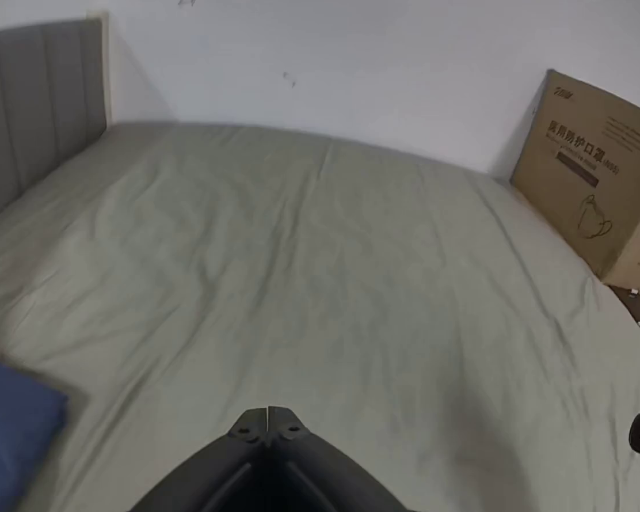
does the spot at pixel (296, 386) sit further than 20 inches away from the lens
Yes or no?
No
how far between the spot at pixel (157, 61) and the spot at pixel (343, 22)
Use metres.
Around 0.587 metres
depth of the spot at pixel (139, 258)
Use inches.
Around 16.1 inches
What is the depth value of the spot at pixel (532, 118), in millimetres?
Around 1062 millimetres
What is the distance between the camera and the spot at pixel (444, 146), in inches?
Around 43.9 inches
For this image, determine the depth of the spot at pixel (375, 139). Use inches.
Around 42.7 inches
